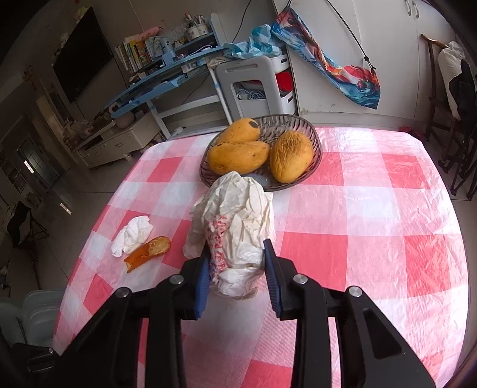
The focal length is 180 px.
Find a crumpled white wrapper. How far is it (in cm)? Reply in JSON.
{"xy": [235, 226], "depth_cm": 10.1}
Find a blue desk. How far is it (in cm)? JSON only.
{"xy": [167, 80], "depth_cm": 70.6}
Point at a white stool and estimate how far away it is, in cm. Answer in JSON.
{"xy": [256, 86], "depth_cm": 85.3}
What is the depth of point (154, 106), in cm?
116.3
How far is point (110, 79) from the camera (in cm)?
114.5
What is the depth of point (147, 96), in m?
0.73
